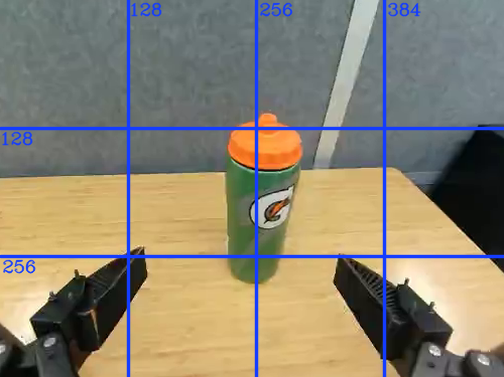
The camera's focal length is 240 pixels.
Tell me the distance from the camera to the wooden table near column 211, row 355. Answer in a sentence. Measured from the camera, the wooden table near column 211, row 355 is 25 cm away.
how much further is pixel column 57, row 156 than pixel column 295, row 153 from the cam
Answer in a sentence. The additional distance from the camera to pixel column 57, row 156, beyond pixel column 295, row 153, is 27 cm.
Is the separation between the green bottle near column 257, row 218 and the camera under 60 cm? Yes
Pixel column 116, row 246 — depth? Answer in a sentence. The range from the camera to pixel column 116, row 246 is 36 cm.
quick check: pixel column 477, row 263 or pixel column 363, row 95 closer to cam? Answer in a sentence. Of the two, pixel column 477, row 263 and pixel column 363, row 95, the one nearest the camera is pixel column 477, row 263.
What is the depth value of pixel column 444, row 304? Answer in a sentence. Pixel column 444, row 304 is at a depth of 32 cm.
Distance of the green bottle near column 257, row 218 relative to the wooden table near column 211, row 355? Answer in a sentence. The green bottle near column 257, row 218 lies at a distance from the wooden table near column 211, row 355 of about 16 cm.
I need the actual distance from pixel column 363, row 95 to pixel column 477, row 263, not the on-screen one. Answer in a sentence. The distance separating pixel column 363, row 95 and pixel column 477, row 263 is roughly 36 cm.
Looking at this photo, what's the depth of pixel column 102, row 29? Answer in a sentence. The camera sees pixel column 102, row 29 at a depth of 38 cm.
